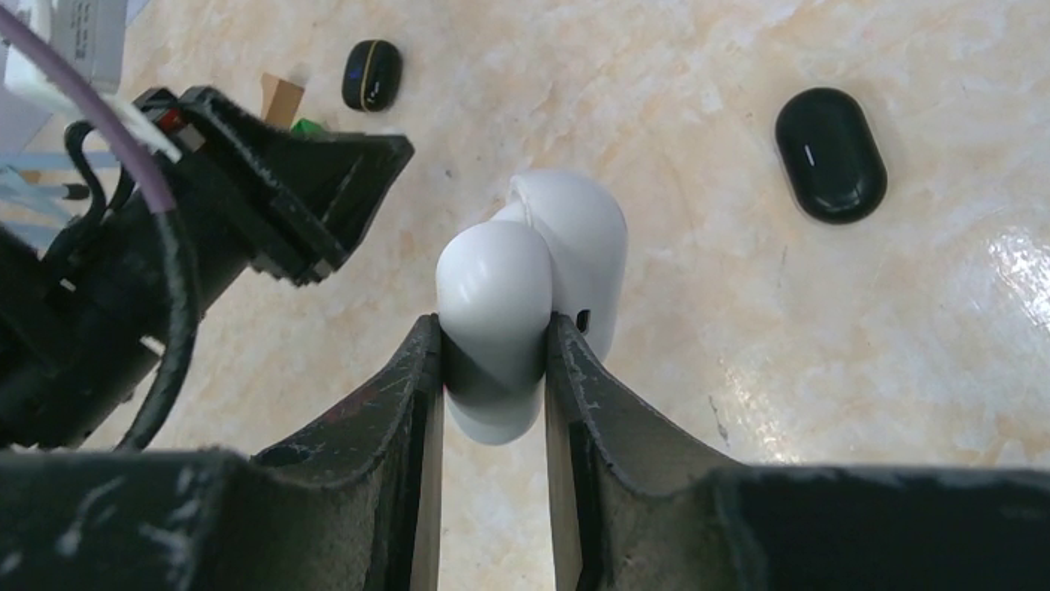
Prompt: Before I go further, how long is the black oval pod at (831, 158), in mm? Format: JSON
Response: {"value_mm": 66}

